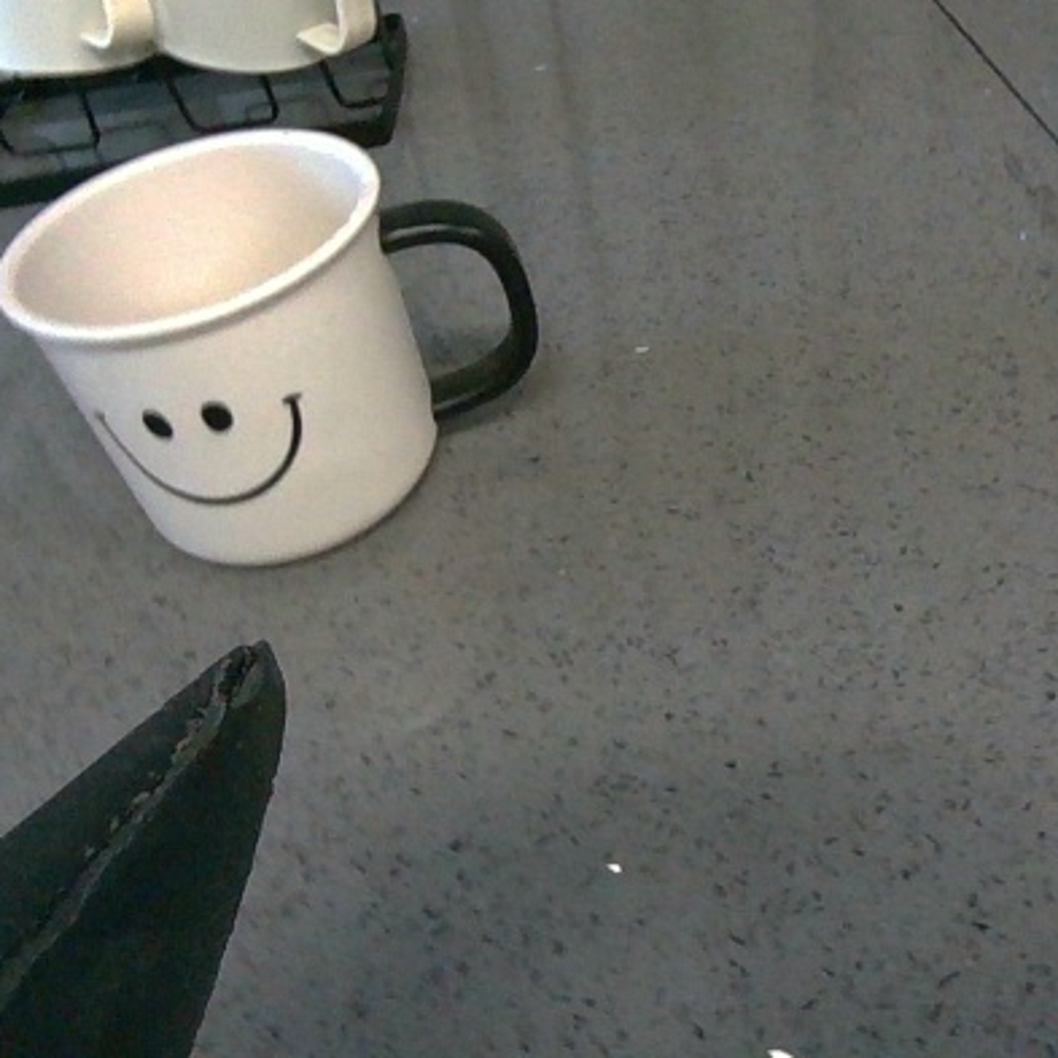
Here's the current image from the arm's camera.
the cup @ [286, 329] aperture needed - 10.3 centimeters
